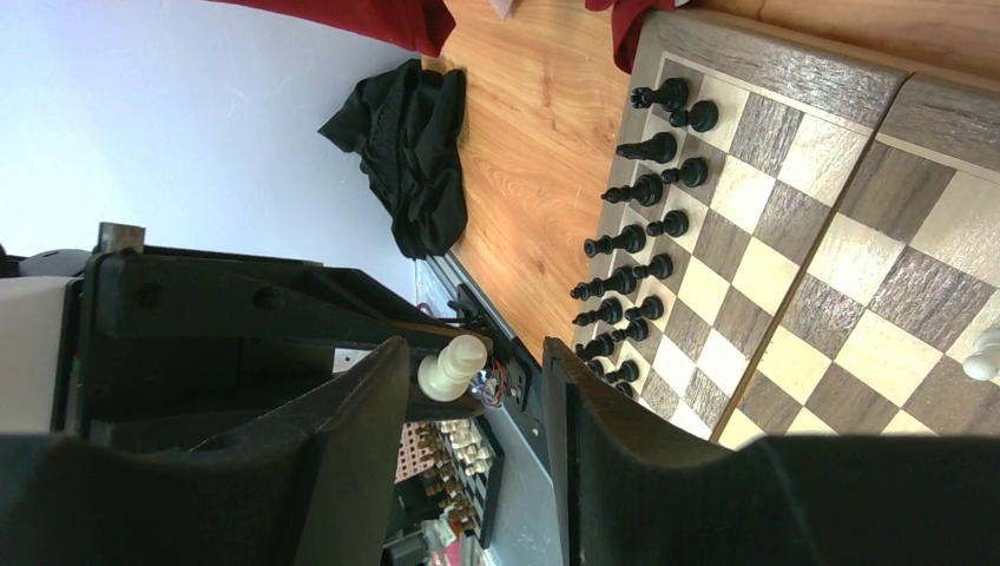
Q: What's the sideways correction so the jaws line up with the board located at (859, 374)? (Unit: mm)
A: Roughly 163 millimetres to the right for the board located at (859, 374).
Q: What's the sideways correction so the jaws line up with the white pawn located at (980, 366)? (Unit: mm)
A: Roughly 160 millimetres to the right for the white pawn located at (980, 366).
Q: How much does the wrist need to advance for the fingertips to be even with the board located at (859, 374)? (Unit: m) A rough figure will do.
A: Approx. 0.03 metres.
